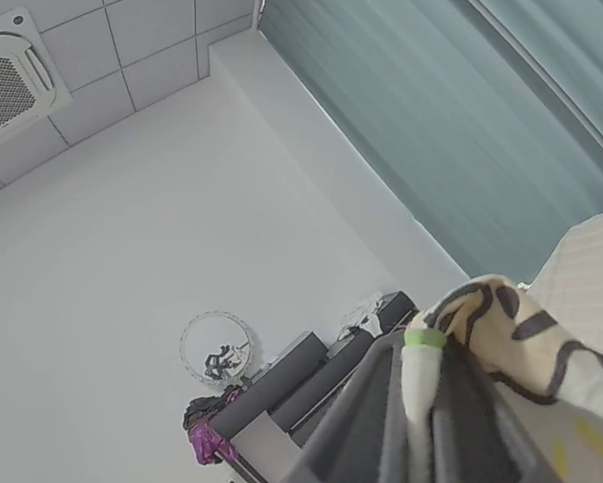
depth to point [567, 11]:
1.04 m
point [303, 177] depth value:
2.89 m
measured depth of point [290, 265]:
3.03 m
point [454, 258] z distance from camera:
2.84 m
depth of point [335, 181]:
2.86 m
